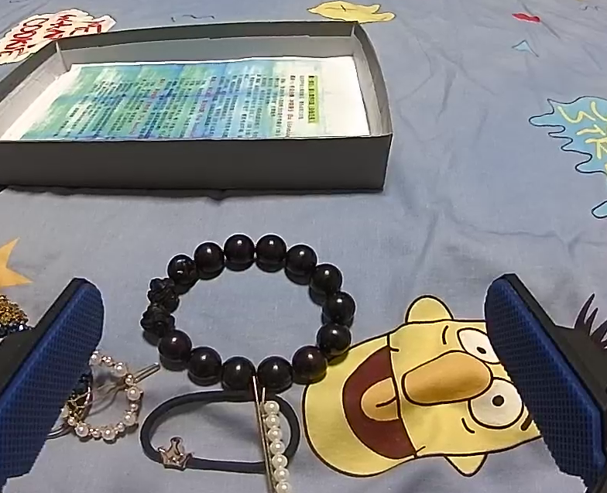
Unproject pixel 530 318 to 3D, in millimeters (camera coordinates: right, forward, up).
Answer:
(46, 90, -16)

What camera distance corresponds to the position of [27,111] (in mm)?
349

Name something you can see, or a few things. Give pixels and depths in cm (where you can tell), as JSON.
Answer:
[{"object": "small pearl hoop", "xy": [108, 398]}, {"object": "pearl hair clip", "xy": [277, 464], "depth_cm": 17.2}, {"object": "black bead bracelet", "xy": [252, 314]}, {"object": "grey box lid", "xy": [170, 166], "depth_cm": 26.0}, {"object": "dark hair tie", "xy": [203, 429]}]

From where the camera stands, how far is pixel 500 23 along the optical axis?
1.589ft

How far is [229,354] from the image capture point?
0.669 ft

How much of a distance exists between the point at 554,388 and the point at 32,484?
0.199 metres

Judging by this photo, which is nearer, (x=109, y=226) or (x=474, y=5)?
(x=109, y=226)

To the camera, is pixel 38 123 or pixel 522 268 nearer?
pixel 522 268

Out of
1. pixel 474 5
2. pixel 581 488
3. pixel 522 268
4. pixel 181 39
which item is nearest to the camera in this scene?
pixel 581 488

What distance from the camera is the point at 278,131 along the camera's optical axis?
12.56 inches

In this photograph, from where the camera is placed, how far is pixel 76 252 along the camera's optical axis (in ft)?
0.783

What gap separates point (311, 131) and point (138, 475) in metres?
0.239

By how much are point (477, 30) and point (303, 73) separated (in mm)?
229

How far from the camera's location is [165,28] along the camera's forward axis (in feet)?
1.265

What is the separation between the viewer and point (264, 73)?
38.0cm

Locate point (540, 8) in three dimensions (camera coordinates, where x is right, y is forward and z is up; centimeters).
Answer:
(33.5, 54.1, 31.3)

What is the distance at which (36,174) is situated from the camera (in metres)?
0.266

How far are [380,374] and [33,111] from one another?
1.133 ft
